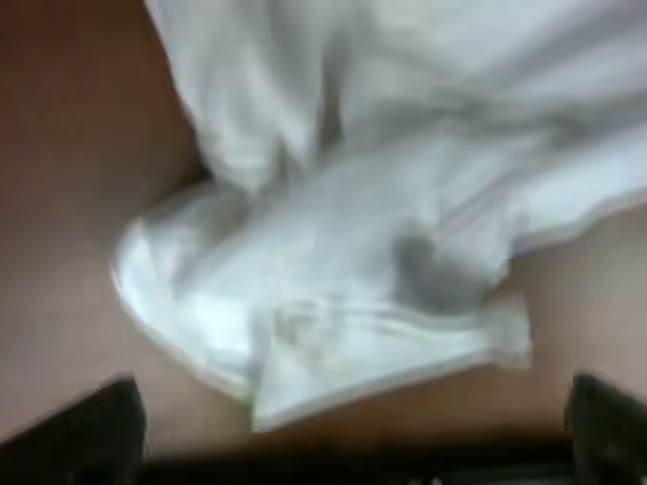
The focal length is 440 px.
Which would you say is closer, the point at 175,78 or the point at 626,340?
the point at 175,78

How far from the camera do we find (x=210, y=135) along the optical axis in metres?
0.211

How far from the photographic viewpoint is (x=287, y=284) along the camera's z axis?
0.236 metres

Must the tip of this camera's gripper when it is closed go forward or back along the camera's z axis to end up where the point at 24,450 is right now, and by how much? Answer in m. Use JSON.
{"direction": "back", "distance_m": 0.028}

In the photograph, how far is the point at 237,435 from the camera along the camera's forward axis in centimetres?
29.5

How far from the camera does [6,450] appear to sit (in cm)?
6.7

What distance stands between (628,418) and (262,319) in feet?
0.651

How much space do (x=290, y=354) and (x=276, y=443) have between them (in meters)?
0.081

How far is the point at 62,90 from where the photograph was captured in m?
0.211

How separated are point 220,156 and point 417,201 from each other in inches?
3.83

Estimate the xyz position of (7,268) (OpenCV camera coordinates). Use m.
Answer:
(-0.177, 0.015, 0.259)

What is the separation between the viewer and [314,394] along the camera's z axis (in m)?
0.265

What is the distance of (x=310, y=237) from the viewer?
22.5 centimetres

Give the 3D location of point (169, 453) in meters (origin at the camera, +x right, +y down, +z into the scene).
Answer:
(-0.106, 0.146, 0.310)

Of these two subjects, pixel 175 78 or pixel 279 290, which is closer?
pixel 175 78

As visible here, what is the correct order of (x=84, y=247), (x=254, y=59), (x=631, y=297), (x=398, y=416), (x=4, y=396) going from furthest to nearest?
(x=4, y=396), (x=398, y=416), (x=84, y=247), (x=631, y=297), (x=254, y=59)

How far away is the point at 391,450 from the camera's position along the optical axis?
28.5 centimetres

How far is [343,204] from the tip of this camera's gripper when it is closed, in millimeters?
132

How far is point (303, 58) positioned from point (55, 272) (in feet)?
0.602

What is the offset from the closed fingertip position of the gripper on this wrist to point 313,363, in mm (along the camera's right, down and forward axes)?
(-12, 36, 159)

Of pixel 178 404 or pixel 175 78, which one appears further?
pixel 178 404

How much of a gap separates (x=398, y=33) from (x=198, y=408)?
24.9 cm

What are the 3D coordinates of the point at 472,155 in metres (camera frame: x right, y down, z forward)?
(0.069, -0.040, 0.198)

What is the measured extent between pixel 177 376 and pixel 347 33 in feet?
0.723

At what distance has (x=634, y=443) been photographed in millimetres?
69

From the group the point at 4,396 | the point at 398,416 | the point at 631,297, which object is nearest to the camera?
the point at 631,297

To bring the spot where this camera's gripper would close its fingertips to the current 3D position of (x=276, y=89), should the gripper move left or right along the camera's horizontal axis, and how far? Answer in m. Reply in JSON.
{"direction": "left", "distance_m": 0.027}
